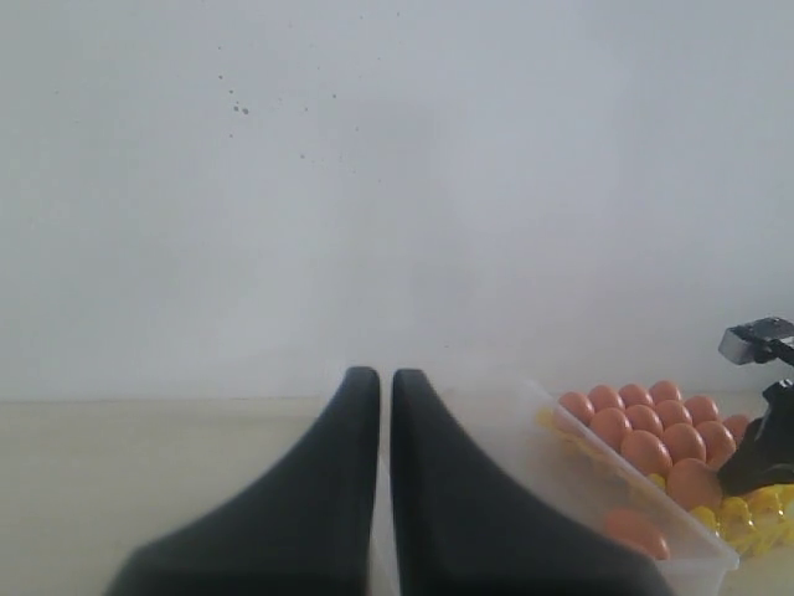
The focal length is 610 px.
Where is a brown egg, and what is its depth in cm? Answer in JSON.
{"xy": [685, 443], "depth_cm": 51.9}
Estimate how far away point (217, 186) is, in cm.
59.4
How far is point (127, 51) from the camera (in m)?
0.545
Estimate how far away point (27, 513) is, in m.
0.461
